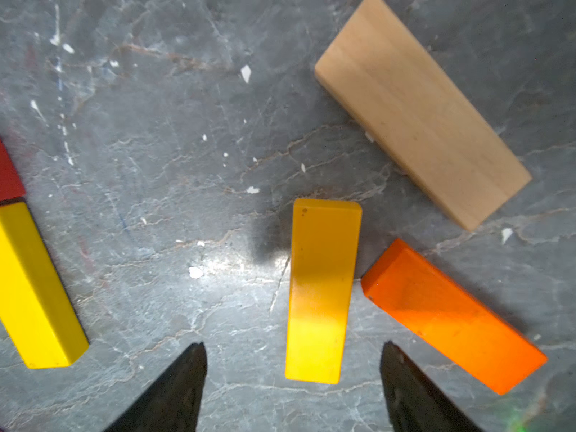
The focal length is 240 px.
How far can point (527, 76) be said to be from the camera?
0.092 m

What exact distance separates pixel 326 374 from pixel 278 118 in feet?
0.394

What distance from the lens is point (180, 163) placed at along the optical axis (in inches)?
4.75

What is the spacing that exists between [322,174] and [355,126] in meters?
0.024

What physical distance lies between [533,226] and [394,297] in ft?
0.238

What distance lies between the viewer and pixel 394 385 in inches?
3.20

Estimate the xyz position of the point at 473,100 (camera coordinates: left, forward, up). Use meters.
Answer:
(-0.078, 0.097, 0.045)

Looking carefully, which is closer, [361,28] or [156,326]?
[361,28]

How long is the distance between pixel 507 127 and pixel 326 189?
0.080 meters

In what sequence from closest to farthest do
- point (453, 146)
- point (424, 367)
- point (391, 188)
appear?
point (453, 146)
point (391, 188)
point (424, 367)

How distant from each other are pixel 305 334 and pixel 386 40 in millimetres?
120

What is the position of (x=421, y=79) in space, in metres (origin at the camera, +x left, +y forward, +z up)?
(-0.049, 0.086, 0.046)

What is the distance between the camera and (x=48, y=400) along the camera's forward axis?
18.4cm

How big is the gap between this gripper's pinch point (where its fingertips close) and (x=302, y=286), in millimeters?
27

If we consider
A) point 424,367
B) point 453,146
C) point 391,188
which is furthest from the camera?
point 424,367

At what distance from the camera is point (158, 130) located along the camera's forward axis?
0.386 ft

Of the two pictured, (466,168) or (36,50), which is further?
(36,50)

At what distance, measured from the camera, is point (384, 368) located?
3.60 inches

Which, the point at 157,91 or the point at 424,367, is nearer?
the point at 157,91

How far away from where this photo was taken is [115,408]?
0.178 metres

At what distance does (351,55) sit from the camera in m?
0.086

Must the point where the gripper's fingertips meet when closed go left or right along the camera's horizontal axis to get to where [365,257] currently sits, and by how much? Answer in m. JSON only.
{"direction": "right", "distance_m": 0.035}

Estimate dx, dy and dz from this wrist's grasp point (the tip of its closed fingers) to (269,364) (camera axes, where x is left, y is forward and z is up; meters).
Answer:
(0.016, 0.055, -0.035)

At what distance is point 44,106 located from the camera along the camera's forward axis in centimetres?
12.1

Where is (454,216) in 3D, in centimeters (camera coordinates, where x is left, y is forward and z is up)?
(-7.0, 9.8, 0.0)

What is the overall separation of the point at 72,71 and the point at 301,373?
0.173 metres

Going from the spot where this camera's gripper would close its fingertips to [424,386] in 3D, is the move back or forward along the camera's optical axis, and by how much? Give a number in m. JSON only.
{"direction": "back", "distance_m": 0.028}
